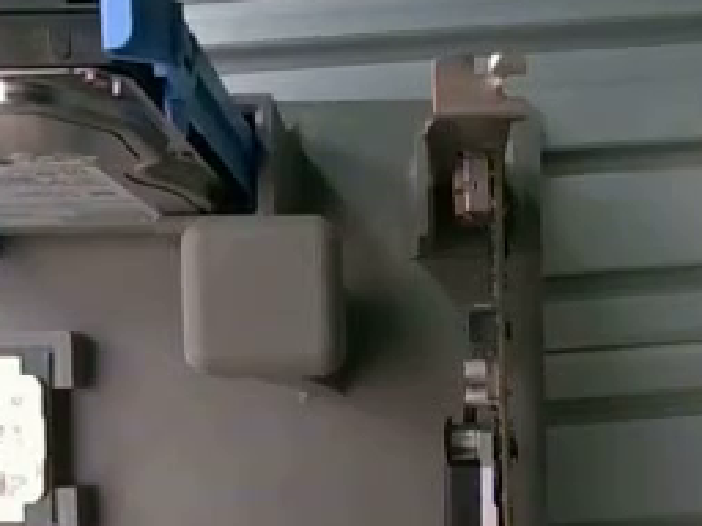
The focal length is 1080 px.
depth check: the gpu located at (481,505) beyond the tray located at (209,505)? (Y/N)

N

